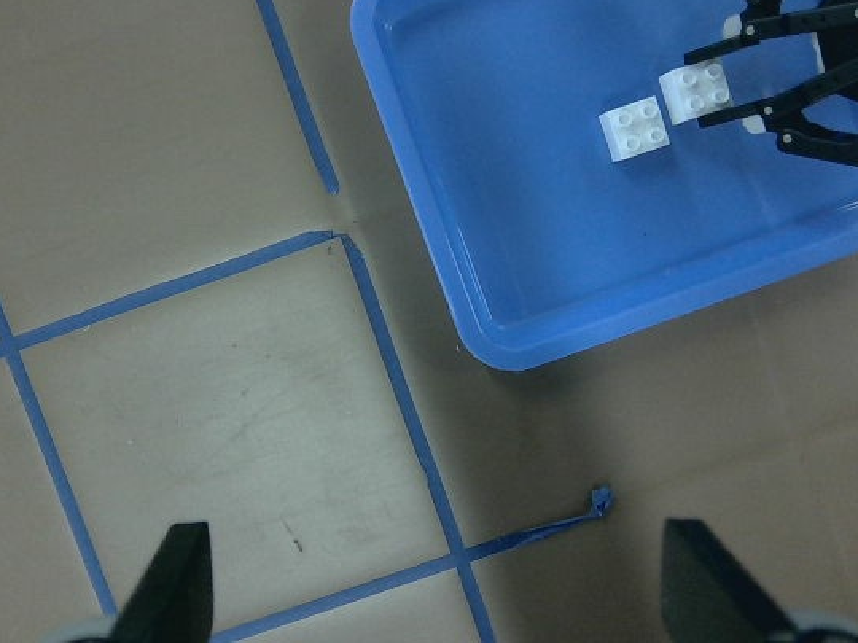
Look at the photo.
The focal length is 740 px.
- How far must the end effector travel sideways and vertically to aim directly at the block at (635, 126)? Answer in a sentence.
- Centering the claw on the block at (635, 126) means moving it 5.7 inches to the right and 4.3 inches up.
- How far to go forward till I'm level with the block at (635, 126)? Answer in a sentence.
- The gripper's remaining advance to be level with the block at (635, 126) is 12.7 inches.
